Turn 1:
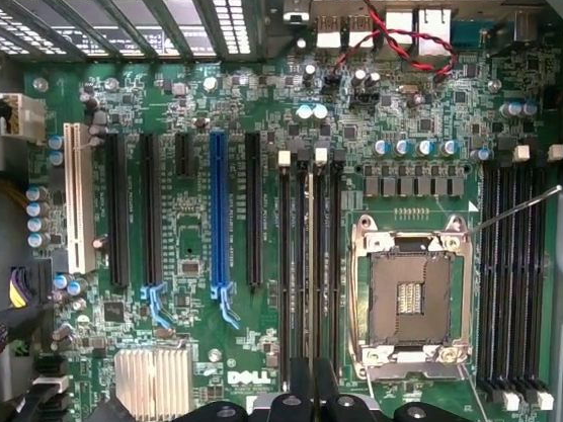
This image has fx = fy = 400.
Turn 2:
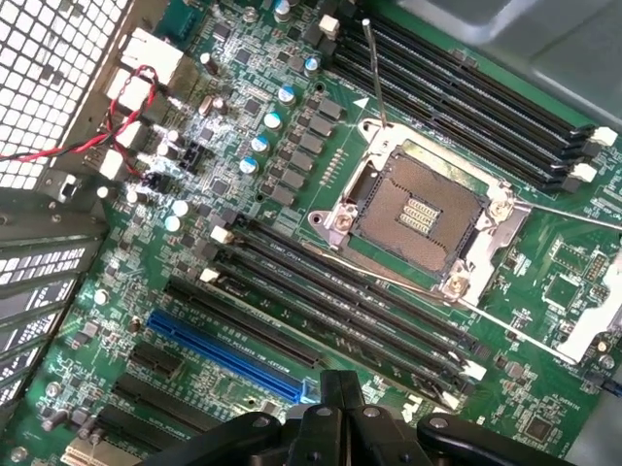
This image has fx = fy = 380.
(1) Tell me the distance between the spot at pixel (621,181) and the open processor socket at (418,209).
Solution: 0.115 metres
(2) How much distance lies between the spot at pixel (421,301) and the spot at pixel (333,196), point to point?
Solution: 0.076 metres
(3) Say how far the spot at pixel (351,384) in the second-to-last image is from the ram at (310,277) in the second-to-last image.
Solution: 0.075 metres
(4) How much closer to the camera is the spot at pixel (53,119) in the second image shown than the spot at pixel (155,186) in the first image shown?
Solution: 0.082 metres
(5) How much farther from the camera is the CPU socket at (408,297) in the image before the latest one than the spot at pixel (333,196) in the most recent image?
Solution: 0.039 metres
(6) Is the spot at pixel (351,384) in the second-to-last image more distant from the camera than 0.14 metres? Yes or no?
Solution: yes
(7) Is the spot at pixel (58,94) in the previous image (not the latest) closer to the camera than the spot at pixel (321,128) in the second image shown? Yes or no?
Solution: no
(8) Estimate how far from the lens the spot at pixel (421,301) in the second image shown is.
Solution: 0.212 metres
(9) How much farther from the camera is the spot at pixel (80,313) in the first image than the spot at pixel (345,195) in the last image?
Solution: 0.044 metres
